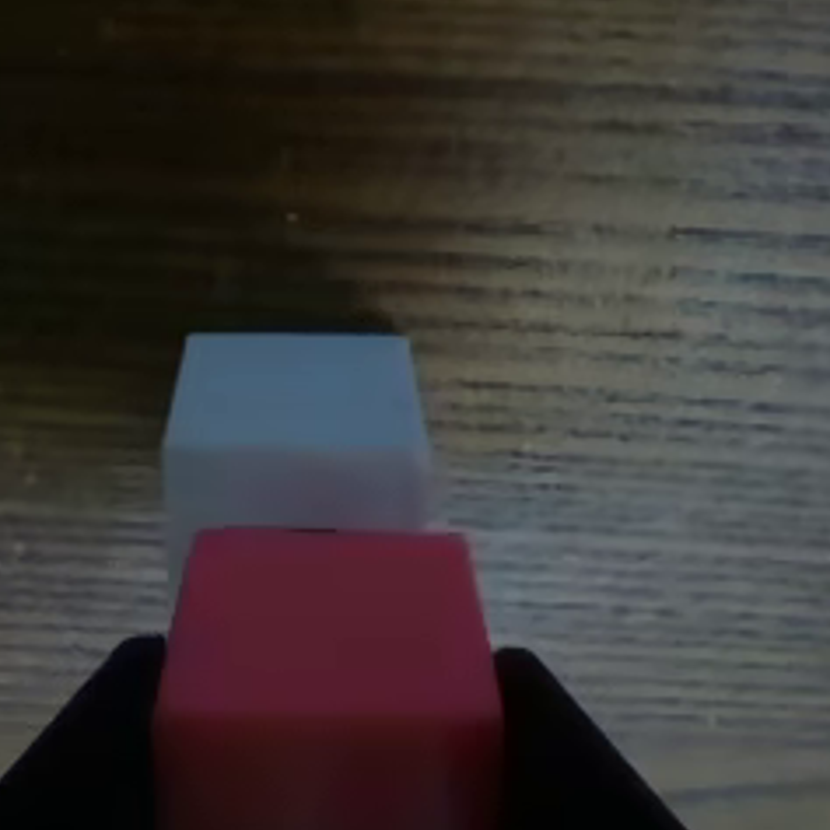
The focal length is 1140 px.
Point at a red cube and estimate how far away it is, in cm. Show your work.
Pixel: (330, 691)
Endpoints: (155, 724), (499, 724)
Apparent size = 499 - 155 = 344 px
True size ≈ 2.5 cm
Depth = focal length · true size / apparent size = 1140 · 2.5 / 344 = 8.3 cm
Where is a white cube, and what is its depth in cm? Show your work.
Pixel: (292, 429)
Endpoints: (161, 460), (426, 440)
Apparent size = √((426 - 161)² + (460 - 440)²) = 266 px
True size ≈ 2.7 cm
Depth = focal length · true size / apparent size = 1140 · 2.7 / 266 = 11.6 cm
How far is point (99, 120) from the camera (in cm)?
12.3
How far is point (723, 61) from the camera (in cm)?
12.2
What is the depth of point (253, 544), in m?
0.10
